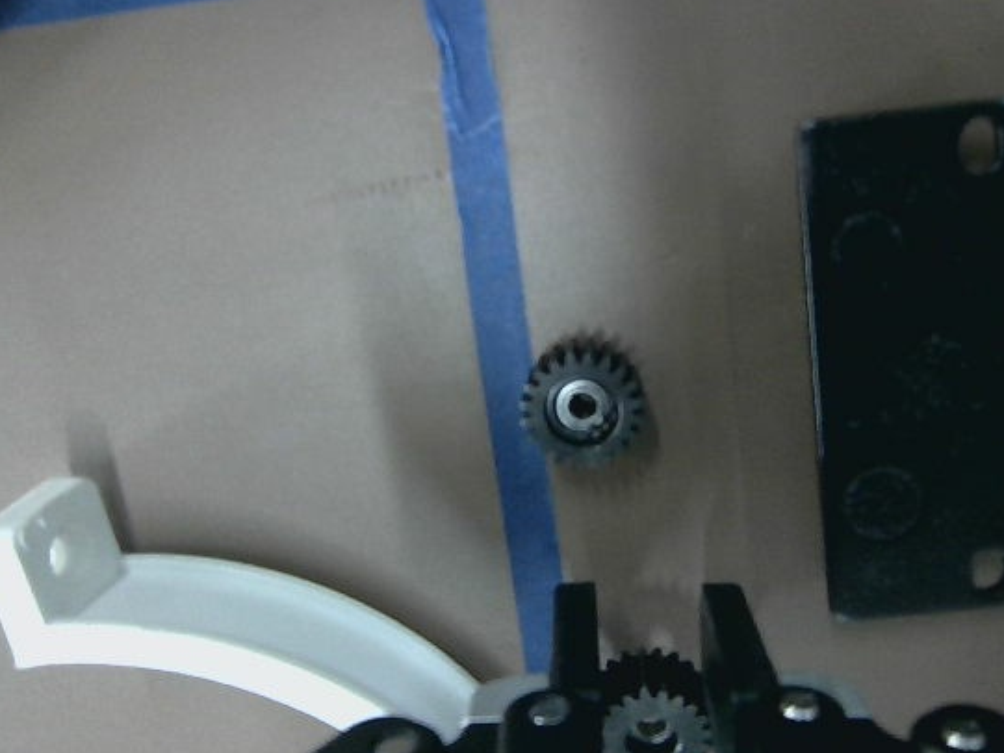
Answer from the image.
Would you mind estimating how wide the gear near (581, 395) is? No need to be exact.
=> 2 cm
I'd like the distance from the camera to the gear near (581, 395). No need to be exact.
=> 15 cm
